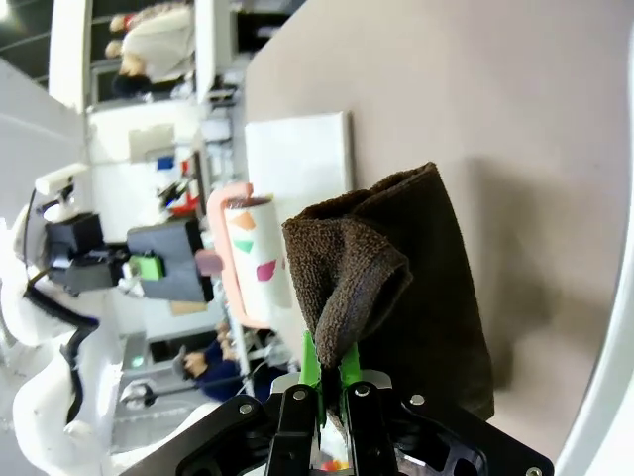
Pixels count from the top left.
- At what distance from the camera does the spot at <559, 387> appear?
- Maybe 16.7 centimetres.
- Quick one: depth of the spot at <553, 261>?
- 16.9 centimetres.
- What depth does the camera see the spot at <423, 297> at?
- It's roughly 15.8 centimetres from the lens.
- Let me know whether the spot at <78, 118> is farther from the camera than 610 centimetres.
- no
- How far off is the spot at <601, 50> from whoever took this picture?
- Its depth is about 11.2 centimetres.
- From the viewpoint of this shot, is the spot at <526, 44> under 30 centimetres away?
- yes
